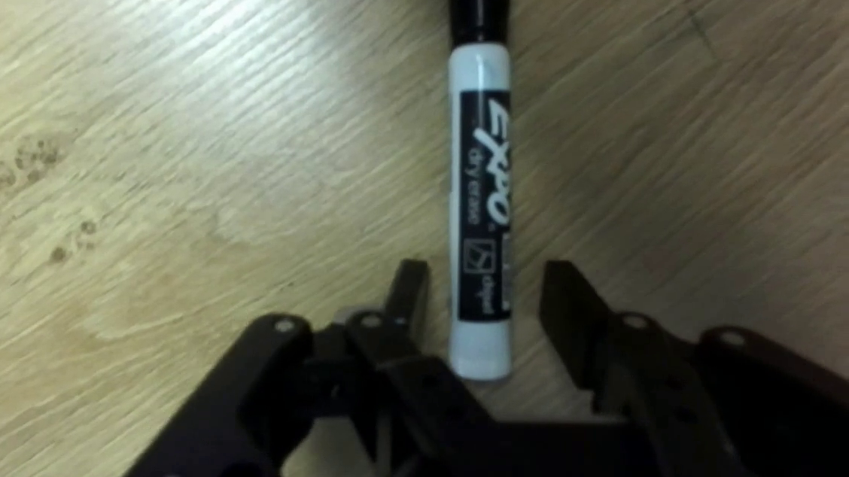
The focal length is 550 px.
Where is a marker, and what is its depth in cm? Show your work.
Position in the image: (480, 205)
Edges: (452, 176), (511, 176)
Apparent size = 511 - 452 = 59 px
Real size ≈ 1.6 cm
Depth = focal length · real size / apparent size = 550 · 1.6 / 59 = 14.9 cm
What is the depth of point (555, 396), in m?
0.176
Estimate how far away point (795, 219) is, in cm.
17.4
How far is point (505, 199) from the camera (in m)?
0.150
